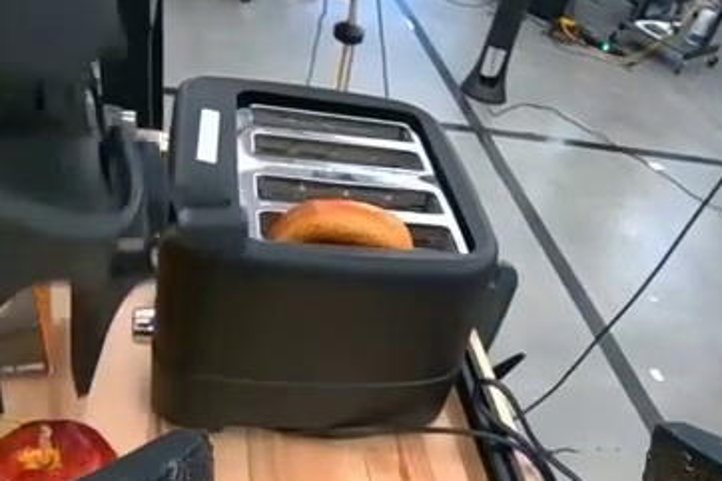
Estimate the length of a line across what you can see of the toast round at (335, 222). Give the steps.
Physical size ≈ 8.3 cm
Edges: (281, 219), (408, 227)
Size in the image = √((408 − 281)² + (227 − 219)²) = 127 px
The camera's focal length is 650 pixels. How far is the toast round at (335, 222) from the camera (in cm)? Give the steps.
Distance = focal length × physical size ÷ size in the image = 650 × 8.3 ÷ 127 = 42.5 cm
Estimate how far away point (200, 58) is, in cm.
285.4
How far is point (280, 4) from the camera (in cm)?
359.1
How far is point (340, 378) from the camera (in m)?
0.45
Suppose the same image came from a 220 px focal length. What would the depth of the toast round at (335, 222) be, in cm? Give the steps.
Distance = focal length × physical size ÷ size in the image = 220 × 8.3 ÷ 127 = 14.4 cm
